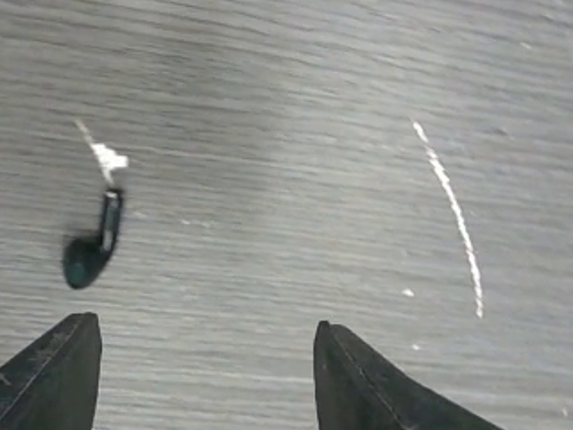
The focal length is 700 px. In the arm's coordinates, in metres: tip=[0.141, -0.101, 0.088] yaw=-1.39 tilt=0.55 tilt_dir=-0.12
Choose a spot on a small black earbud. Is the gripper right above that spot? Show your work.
Small black earbud: at (88, 255)
Spot straight below the gripper: (161, 222)
Offset right in the picture ≈ -0.024 m
Offset up in the picture ≈ -0.008 m
Picture right, in the arm's axes = (cos(yaw), sin(yaw)) = (cos(-1.39), sin(-1.39)) = (0.180, -0.984)
Picture up, in the arm's axes = (-sin(yaw), cos(yaw)) = (0.984, 0.180)
Move = offset right × picture right + offset up × picture up = -0.024 × (0.180, -0.984) + (-0.008) × (0.984, 0.180) = (-0.012, 0.022) m
Target = tip + move = (0.141, -0.101) + (-0.012, 0.022) = (0.129, -0.079) m
Distance to move = √((-0.012)² + 0.022²) = 0.025 m
Lined up (within 0.02 m)? 0.025 ≥ 0.02, so no
